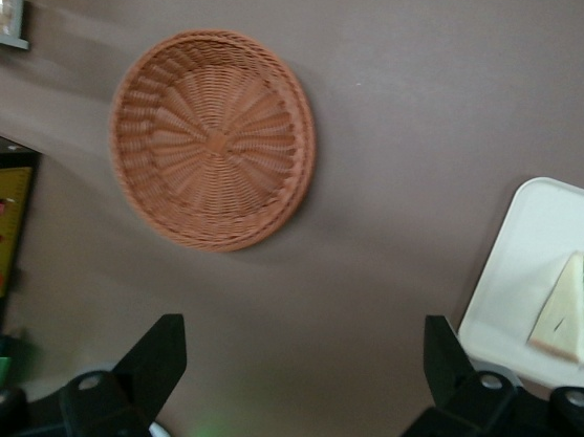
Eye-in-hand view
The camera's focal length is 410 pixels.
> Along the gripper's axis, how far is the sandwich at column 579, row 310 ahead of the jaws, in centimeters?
Around 29.6 cm.
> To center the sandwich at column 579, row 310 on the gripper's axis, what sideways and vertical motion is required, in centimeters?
30.0 cm to the right; 14.1 cm down.
